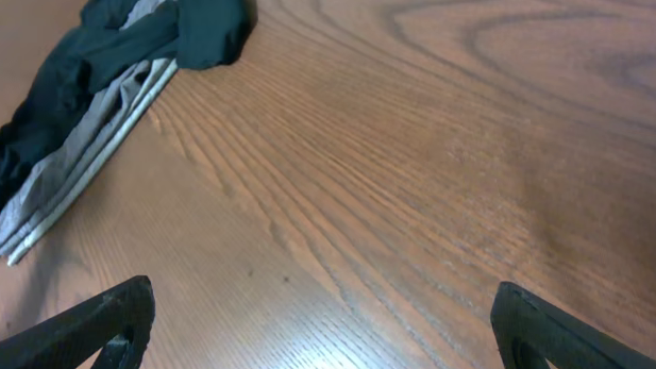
Which of point (586, 79) and point (74, 17) is at the front, depth-wise? -> Point (586, 79)
What is the distance between point (459, 179) and point (74, 17), measured point to point? (in inches) -> 33.9 in
Am I right that point (459, 179) is closer to the camera than point (418, 55), or not? True or false? -> True
What is the depth value of point (394, 26)? (in inches) -> 13.2 in
How far would I have to move to get from point (394, 26) to point (346, 222) in a straight line? (in inches) -> 7.9 in
How far does point (346, 222) lie from the point of view of this shot? (in inches) -> 11.2 in
If I'm looking through this camera, how far away is point (86, 180)? (in inches) -> 19.1 in
